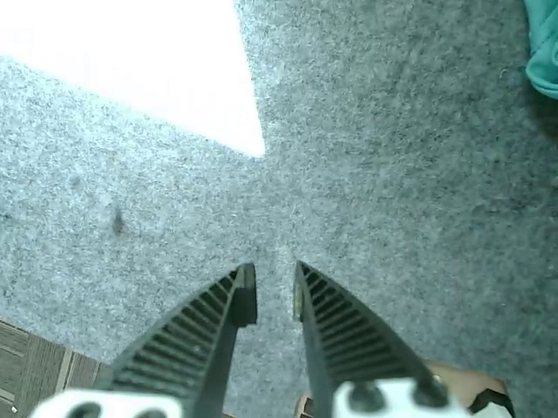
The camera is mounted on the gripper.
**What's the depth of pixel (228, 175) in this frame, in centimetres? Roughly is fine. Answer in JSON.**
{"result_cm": 24}

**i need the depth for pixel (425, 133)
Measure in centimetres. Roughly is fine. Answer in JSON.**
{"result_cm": 22}

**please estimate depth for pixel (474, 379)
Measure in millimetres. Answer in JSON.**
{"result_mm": 245}

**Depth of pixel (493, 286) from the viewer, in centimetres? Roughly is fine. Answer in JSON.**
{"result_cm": 23}

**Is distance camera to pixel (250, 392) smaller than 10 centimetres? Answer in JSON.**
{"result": false}

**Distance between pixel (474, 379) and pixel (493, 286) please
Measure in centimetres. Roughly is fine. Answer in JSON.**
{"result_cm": 6}

